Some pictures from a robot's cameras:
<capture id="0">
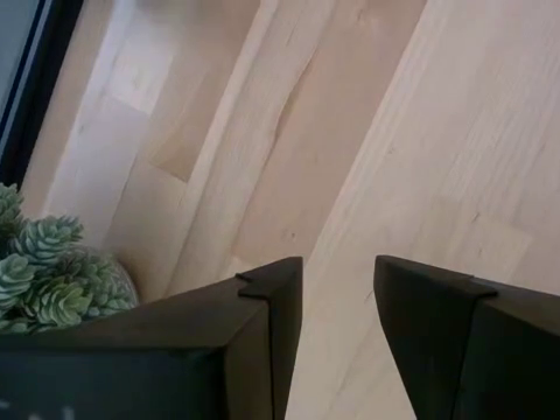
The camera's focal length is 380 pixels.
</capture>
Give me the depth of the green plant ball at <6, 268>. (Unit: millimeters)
It's 147 millimeters away.
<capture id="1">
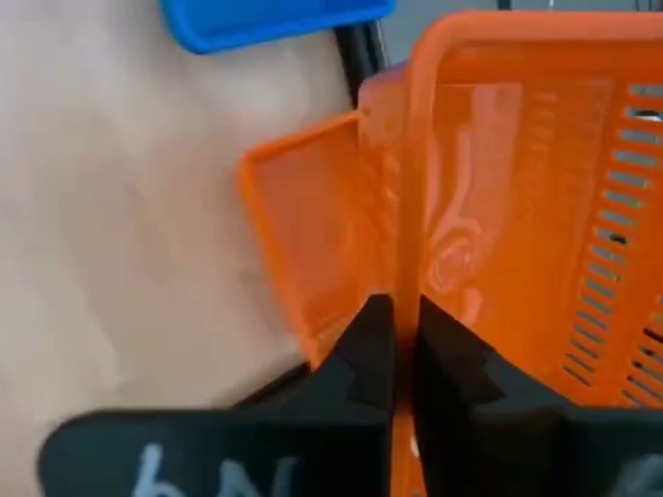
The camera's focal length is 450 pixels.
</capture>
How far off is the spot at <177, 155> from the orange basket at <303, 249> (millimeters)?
approx 99 millimeters
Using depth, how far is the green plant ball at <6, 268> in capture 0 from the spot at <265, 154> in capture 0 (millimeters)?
Roughly 136 millimeters in a straight line.
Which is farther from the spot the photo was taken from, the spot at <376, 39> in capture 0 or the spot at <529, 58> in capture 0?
The farther one is the spot at <376, 39> in capture 0.
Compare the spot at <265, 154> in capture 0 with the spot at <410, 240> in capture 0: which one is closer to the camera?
That's the spot at <410, 240> in capture 0.
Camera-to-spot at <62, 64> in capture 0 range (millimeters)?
Roughly 301 millimeters.
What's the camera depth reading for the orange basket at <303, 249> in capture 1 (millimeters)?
It's roughly 302 millimeters from the lens.
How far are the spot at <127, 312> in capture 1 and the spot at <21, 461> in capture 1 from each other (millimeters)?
About 93 millimeters apart.
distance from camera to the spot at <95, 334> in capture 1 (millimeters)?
Roughly 247 millimeters from the viewpoint.
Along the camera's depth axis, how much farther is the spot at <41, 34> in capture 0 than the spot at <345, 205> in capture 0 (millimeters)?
Roughly 80 millimeters farther from the camera.
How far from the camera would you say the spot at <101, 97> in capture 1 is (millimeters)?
Estimated at 227 millimeters.
